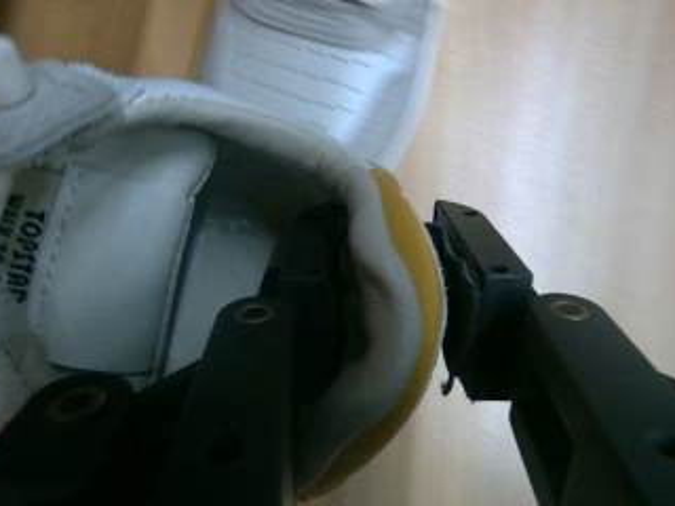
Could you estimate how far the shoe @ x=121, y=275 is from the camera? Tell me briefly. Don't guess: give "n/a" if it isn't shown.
Somewhere near 4.2 in.

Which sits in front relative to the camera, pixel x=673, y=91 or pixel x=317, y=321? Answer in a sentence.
Pixel x=317, y=321 sits closer.

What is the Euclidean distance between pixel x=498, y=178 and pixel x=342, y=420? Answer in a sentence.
That's roughly 4.5 in.

